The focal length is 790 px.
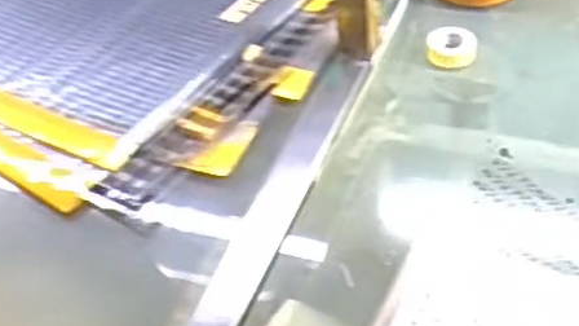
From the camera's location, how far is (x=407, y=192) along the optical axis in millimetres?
585

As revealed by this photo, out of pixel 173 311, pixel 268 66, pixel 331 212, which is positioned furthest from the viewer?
pixel 268 66

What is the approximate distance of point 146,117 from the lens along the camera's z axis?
636 mm

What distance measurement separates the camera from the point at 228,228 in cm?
55.8

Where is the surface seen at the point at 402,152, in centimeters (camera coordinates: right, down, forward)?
(8.7, -0.9, 60.9)

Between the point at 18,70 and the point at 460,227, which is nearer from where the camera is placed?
the point at 460,227

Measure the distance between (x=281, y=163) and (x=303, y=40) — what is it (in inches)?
5.31

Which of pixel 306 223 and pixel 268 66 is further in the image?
pixel 268 66

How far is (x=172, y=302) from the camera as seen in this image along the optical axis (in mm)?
523

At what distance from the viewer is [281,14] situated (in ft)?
2.38

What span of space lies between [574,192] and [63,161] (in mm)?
376

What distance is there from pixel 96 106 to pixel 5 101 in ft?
0.26

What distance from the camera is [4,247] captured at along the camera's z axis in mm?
571

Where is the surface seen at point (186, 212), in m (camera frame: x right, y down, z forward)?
(-0.072, 0.036, 0.573)

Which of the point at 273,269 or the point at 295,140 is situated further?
the point at 295,140

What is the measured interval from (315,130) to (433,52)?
13.3 centimetres

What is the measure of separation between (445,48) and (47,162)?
33.1 centimetres

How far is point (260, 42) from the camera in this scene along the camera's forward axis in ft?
2.30

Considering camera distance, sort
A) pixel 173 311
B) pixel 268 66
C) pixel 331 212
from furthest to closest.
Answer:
pixel 268 66 → pixel 331 212 → pixel 173 311

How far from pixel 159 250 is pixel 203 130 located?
114mm

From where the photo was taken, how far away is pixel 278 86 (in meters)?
0.65

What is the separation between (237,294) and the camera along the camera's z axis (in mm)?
521

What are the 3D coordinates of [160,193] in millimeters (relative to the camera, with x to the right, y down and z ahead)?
(-91, 22, 584)
